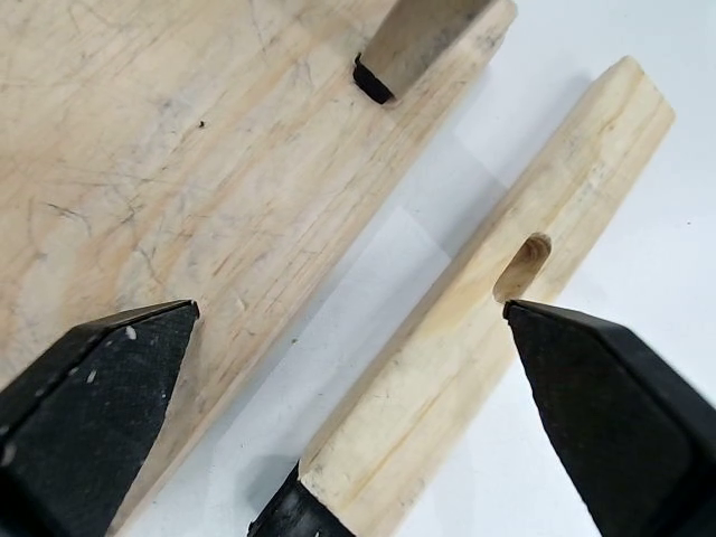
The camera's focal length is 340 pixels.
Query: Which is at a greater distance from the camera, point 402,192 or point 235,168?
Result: point 402,192
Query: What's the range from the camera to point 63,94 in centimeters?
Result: 9.9
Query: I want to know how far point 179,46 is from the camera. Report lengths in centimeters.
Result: 11.4
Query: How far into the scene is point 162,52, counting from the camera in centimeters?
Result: 11.3
